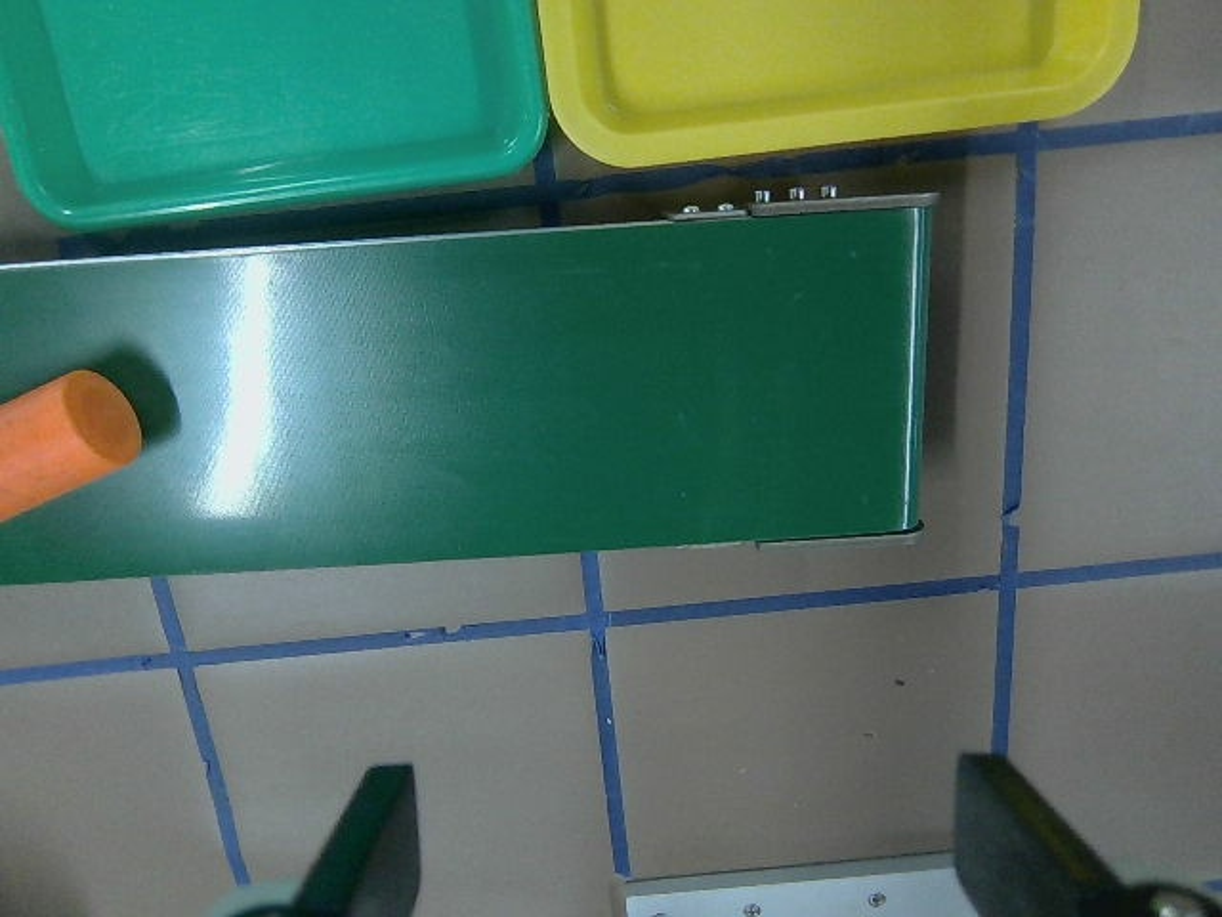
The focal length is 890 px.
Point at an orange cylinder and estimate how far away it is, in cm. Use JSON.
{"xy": [69, 430], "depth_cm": 37.8}
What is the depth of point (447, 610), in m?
0.513
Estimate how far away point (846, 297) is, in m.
0.389
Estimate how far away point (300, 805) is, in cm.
55.6
